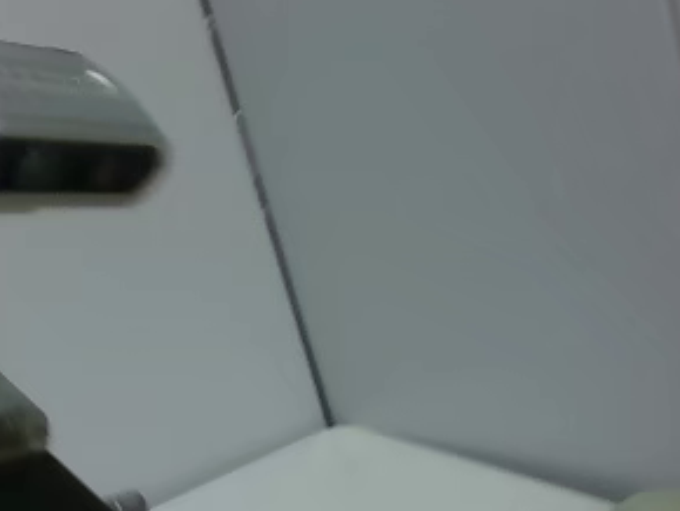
- What distance is the surface at (41,43) from the camera at? Answer in centimetres. Digits only.
= 89.6
- From the surface at (41,43), how far is the surface at (402,266)? Answer in centimetres. Digits only.
= 26.8
- What is the distance between the camera and the surface at (181,38)? Answer in centimetres. Digits only.
= 94.7
- What's the range from the camera to the surface at (402,266)? Answer in centimetres. Digits only.
= 87.0
